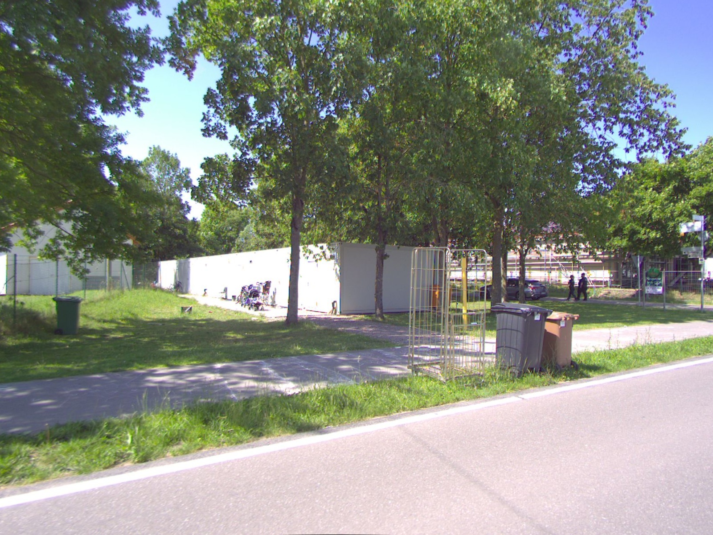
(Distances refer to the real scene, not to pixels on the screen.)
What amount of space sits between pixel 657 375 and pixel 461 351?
2.96 m

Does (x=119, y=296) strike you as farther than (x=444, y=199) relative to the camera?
Yes

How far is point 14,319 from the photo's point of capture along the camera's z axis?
1135cm

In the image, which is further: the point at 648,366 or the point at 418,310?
the point at 418,310

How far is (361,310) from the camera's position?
60.6 feet

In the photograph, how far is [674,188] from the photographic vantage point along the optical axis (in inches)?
1182

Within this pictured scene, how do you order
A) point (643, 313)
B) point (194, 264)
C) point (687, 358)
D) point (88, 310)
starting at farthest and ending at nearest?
point (194, 264), point (643, 313), point (88, 310), point (687, 358)

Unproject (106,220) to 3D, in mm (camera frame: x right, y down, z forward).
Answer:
(-6074, -1101, 10383)

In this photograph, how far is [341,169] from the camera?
37.5ft

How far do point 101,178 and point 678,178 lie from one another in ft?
116

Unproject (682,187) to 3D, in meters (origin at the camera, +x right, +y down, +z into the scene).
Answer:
(22.12, -5.19, 30.90)

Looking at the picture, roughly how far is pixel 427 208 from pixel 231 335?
9836 millimetres

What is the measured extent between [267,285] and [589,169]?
1558 cm

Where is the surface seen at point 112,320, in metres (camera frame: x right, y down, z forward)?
(-8.39, 1.74, 14.68)

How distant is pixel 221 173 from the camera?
1445 centimetres

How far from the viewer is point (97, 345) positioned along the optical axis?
9.16 meters

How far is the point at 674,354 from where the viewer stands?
8.34 metres

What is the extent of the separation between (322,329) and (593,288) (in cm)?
2957

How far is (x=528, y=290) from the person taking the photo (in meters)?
28.4

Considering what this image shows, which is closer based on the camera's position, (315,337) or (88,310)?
(315,337)

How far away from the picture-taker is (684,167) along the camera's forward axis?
2820 cm

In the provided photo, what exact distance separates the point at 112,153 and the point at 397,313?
1095 cm

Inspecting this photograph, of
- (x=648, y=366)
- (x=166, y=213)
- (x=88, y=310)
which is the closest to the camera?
(x=648, y=366)
